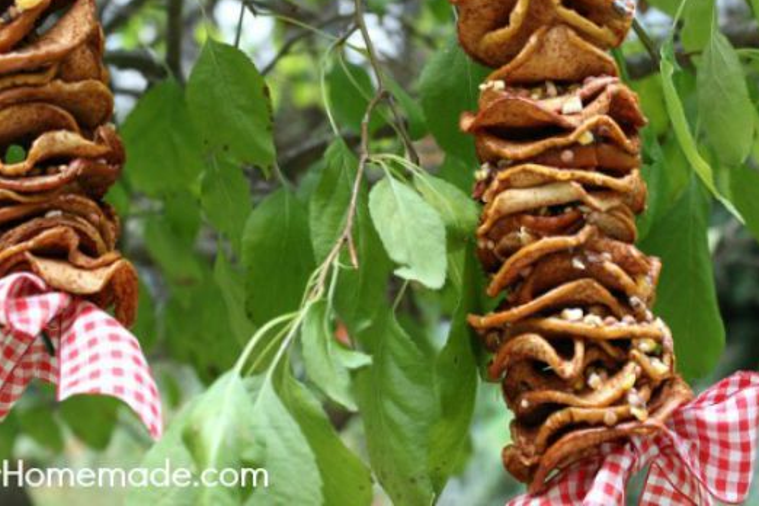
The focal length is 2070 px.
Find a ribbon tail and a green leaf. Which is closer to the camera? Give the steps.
Ribbon tail: pixel (106, 364), depth ~ 74.9 cm
Green leaf: pixel (688, 281), depth ~ 93.5 cm
Comparison: 74.9 < 93.5
Answer: ribbon tail
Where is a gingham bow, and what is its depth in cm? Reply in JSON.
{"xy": [71, 346], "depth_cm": 75.7}
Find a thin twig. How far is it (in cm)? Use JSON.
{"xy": [367, 34], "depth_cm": 89.5}
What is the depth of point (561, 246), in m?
0.761
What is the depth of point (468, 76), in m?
0.931
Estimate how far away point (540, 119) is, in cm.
77.7
